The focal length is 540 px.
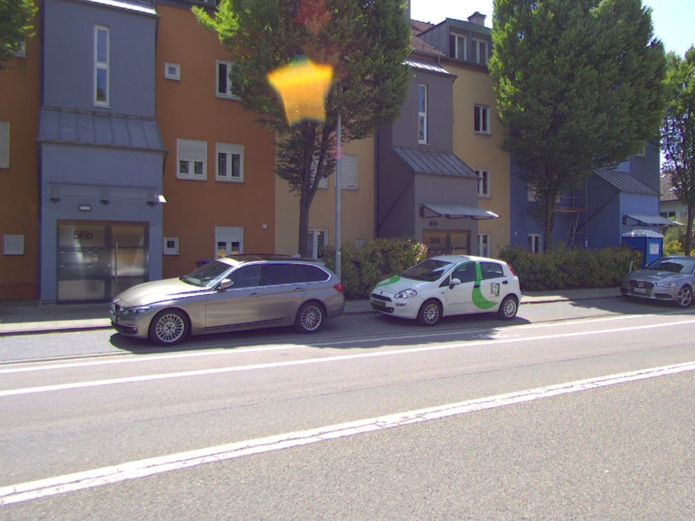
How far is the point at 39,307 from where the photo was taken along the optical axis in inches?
490

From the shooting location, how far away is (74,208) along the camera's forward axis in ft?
44.8

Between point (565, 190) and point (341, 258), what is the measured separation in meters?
15.4

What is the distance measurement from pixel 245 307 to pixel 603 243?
54.3 ft

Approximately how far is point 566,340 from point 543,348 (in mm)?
1114

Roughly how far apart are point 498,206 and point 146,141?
1549 centimetres

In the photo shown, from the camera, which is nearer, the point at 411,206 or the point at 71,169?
the point at 71,169

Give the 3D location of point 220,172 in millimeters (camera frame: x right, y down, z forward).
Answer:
(-4249, -2845, 17964)

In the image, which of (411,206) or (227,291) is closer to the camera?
(227,291)

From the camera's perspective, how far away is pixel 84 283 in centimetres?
1387

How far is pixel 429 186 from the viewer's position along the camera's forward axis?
1893 centimetres

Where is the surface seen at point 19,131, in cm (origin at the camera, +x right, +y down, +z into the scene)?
(-923, -350, 1516)

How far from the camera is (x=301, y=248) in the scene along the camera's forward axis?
16.6m

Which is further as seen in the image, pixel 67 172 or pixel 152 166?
pixel 152 166

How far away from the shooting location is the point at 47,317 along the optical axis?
10.9 m

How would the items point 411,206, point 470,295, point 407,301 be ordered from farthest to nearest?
point 411,206, point 470,295, point 407,301

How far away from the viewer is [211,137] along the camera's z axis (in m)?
17.8

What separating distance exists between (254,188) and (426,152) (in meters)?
6.64

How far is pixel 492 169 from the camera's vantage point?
77.9ft

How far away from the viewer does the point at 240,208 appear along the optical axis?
18.3 meters

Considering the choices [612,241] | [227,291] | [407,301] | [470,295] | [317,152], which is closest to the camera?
[227,291]

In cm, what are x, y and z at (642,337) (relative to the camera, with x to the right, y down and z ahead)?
(486, 121, 887)

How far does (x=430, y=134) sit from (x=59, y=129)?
41.9 ft
